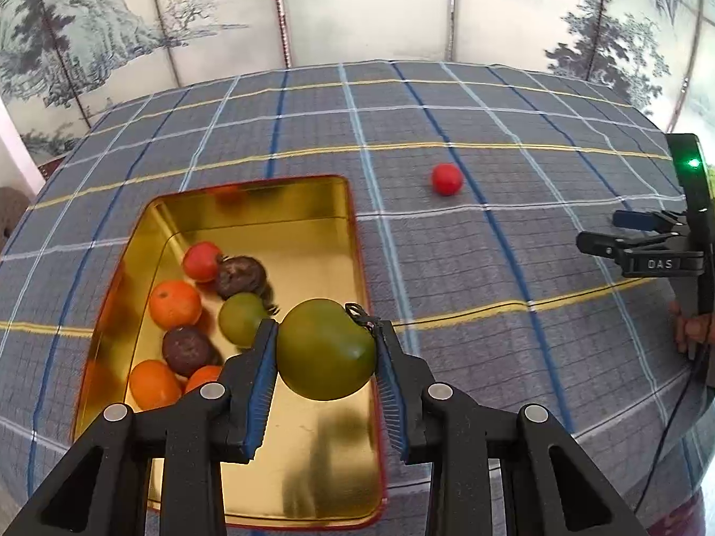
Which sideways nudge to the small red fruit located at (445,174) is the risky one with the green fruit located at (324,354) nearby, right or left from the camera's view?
Left.

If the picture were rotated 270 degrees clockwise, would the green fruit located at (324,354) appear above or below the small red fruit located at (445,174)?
Below.

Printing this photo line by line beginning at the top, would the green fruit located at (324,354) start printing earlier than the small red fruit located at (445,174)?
No.

